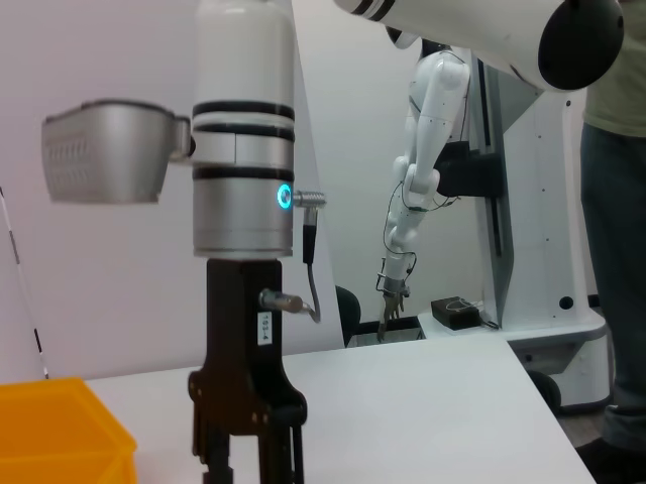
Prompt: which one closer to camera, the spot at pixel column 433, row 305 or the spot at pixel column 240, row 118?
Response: The spot at pixel column 240, row 118.

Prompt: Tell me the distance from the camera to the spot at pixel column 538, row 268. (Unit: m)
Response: 1.98m.

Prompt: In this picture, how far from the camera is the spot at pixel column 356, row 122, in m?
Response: 2.48m.

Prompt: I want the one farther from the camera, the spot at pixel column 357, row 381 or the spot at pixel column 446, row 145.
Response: The spot at pixel column 446, row 145.

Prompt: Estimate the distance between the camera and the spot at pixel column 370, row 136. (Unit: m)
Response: 2.49m.

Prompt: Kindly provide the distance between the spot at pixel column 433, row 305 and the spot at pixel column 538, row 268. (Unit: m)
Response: 0.39m.

